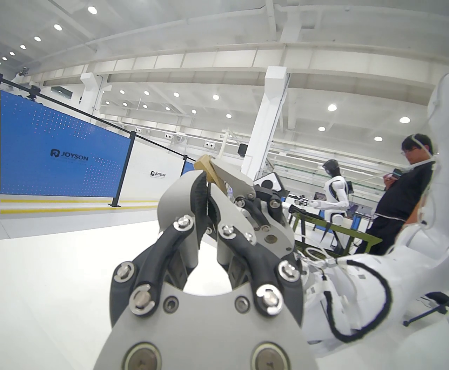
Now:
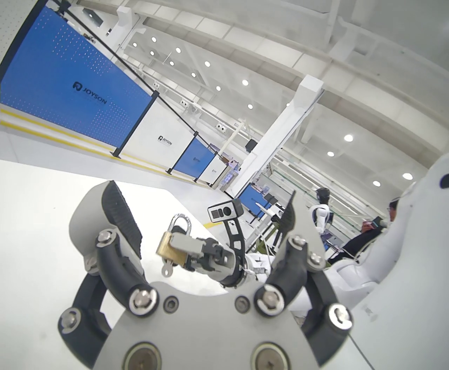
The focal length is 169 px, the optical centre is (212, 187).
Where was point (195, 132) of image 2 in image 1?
[184, 156]
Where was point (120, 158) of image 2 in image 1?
[119, 207]
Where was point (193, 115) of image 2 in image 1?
[180, 144]
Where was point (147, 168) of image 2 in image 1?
[151, 207]
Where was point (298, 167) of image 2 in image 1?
[296, 152]
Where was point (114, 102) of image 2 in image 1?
[97, 155]
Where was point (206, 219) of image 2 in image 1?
hidden
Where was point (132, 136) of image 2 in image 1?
[125, 182]
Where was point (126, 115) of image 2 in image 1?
[112, 164]
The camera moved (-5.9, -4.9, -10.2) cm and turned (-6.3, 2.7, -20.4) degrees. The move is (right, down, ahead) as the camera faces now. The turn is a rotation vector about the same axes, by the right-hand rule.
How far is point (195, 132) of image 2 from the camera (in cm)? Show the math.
Same point in image 1: (184, 156)
Lens distortion: small
Without the rotation = (184, 156) rotated by (6.3, -2.7, 20.4) degrees = (191, 127)
Shift in y = 127 - 132 = -5 px, too small to triangulate
Depth ~ 366.5 cm
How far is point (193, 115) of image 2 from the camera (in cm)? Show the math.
Same point in image 1: (180, 144)
Lens distortion: small
Without the rotation = (180, 144) rotated by (6.3, -2.7, 20.4) degrees = (192, 113)
Shift in y = 113 - 115 = -2 px, too small to triangulate
Depth ~ 665.8 cm
